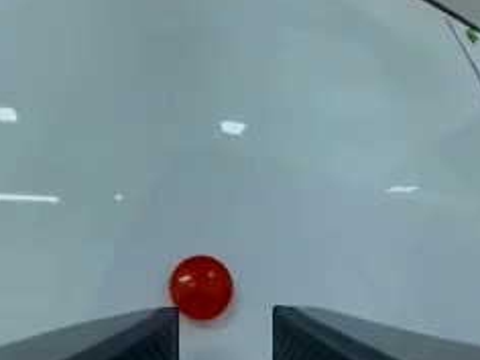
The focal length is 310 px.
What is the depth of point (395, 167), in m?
0.237
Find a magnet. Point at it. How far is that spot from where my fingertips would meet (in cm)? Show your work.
Where the fingertips would meet: pixel (265, 296), depth ≈ 11.0 cm
Magnet: pixel (200, 285), depth ≈ 13.6 cm
Ahead = object depth - fingertip depth = 13.6 - 11.0 = 2.6 cm
Right of the fingertips ≈ -2.9 cm
Down from the fingertips ≈ 0.8 cm
Straight-line distance = sqrt(ahead^2 + right^2 + down^2) = sqrt(2.6^2 + (-2.9)^2 + 0.8^2) = 4.0 cm
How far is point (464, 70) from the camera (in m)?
0.386
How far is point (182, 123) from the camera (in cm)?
17.7
